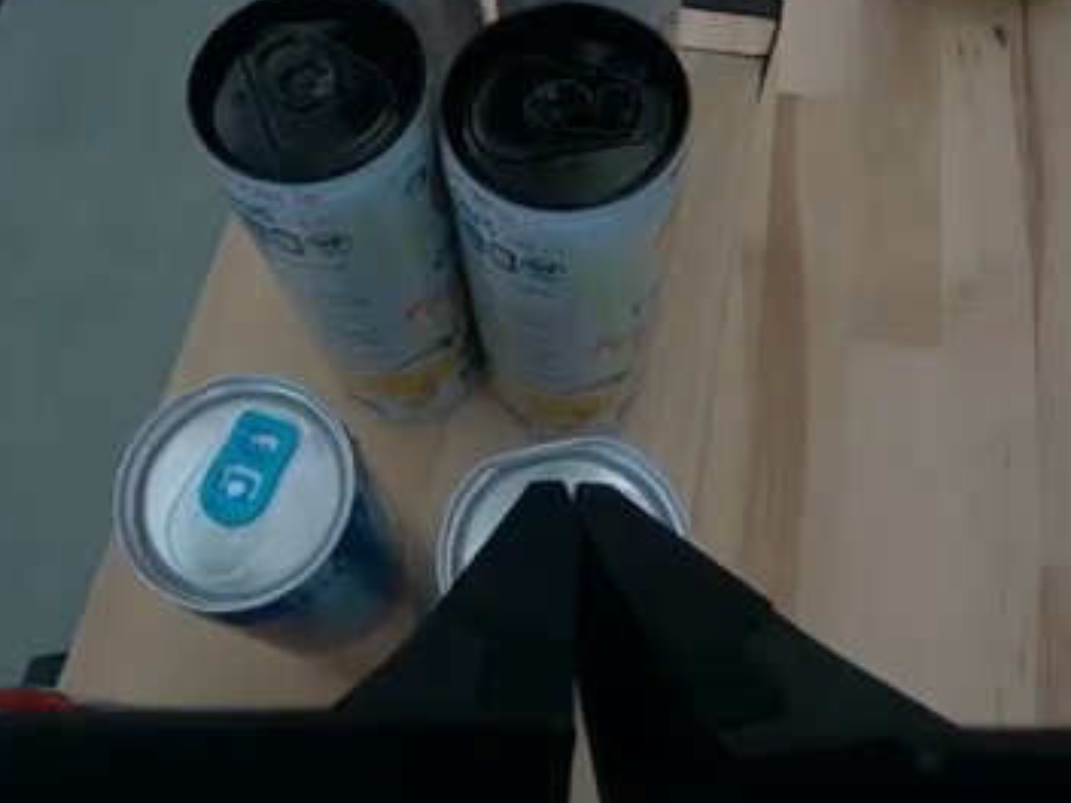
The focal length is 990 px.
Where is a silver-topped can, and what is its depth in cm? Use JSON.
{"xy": [251, 521], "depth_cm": 20.5}
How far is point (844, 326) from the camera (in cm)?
51.5
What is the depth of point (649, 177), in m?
0.207
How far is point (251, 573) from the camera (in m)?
0.201
